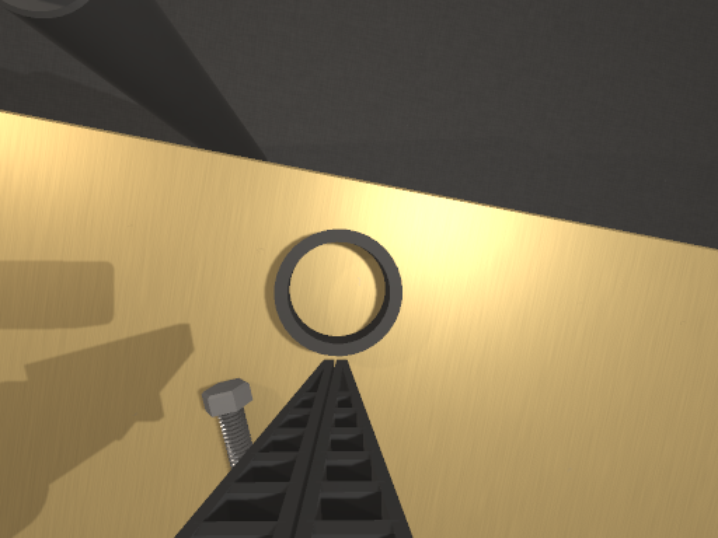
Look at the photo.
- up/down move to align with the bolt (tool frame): down 0.123 m
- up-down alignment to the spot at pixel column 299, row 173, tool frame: up 0.050 m
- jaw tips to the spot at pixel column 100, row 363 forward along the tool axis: 0.183 m
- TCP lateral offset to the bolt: left 0.093 m
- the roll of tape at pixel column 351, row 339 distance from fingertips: 0.205 m
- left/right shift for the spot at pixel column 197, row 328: left 0.124 m
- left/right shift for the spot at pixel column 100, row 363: left 0.196 m
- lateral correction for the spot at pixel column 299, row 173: left
